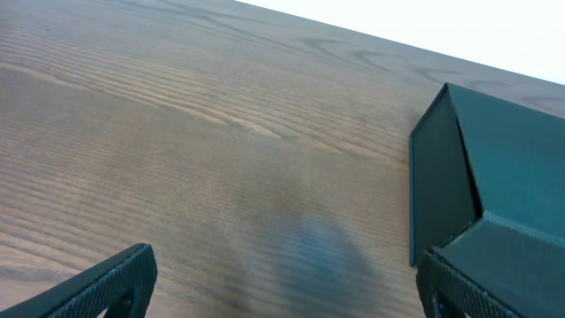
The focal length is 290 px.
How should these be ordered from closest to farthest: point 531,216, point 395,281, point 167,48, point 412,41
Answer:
point 531,216 < point 395,281 < point 167,48 < point 412,41

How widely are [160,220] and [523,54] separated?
0.693 meters

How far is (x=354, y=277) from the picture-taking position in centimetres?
22.9

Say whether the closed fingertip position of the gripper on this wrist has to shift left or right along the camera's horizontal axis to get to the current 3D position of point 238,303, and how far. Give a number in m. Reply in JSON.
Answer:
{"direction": "left", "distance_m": 0.032}

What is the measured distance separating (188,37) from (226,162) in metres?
0.251

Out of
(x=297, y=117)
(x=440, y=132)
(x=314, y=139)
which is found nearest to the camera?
(x=440, y=132)

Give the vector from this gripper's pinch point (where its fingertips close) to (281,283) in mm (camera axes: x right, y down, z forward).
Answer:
(-2, 60, 121)

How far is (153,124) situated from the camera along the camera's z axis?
11.71 inches

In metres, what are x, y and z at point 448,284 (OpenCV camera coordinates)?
(0.045, 0.034, 0.078)

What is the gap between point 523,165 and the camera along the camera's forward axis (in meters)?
0.219

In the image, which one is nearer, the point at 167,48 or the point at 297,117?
the point at 297,117

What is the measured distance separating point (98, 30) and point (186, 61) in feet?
0.453

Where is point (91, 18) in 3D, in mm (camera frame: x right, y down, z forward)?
(-284, -207, 415)

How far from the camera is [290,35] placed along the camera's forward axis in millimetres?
492

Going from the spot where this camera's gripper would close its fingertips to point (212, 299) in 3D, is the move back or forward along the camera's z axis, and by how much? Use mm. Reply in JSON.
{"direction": "forward", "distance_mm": 105}

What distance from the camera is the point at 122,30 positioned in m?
0.408

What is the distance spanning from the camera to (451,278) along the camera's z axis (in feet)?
0.250

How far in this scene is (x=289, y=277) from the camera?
220 millimetres

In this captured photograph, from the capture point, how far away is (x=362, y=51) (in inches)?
19.67

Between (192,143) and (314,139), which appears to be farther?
(314,139)

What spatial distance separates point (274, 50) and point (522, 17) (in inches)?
17.77

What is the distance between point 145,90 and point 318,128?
20.6cm

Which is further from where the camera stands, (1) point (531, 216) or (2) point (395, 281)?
(2) point (395, 281)

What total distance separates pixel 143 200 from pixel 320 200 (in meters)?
0.156

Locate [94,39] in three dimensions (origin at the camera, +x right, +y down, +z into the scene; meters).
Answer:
(-0.257, -0.161, 0.381)

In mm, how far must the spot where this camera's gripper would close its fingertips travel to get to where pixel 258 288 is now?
132

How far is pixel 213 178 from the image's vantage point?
26.7 centimetres
